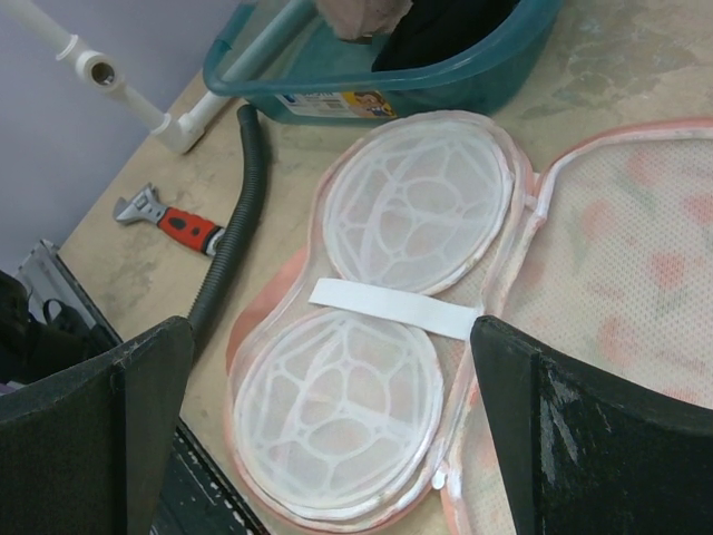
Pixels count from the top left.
Between pixel <413, 187> and pixel <332, 237>, what's the distance?
1) 7.8 centimetres
2) 4.0 centimetres
1

What is the distance between the camera and pixel <637, 52>?
1) 36.6 centimetres
2) 9.5 centimetres
3) 18.6 centimetres
4) 72.0 centimetres
1

Which object has the greater depth, pixel <123, 165> or pixel <332, 237>?
1) pixel <123, 165>
2) pixel <332, 237>
1

Which sits in front relative to the camera, pixel <171, 324> or pixel <413, 187>?
1) pixel <413, 187>
2) pixel <171, 324>
2

Which lies at a shorter distance from the camera: pixel <432, 162> or pixel <449, 396>?
1) pixel <432, 162>
2) pixel <449, 396>
2

Between pixel <637, 52> and pixel <449, 396>, what's the distance?
1) 28.9 centimetres
2) 66.7 centimetres
3) 43.9 centimetres
4) 19.1 centimetres
1

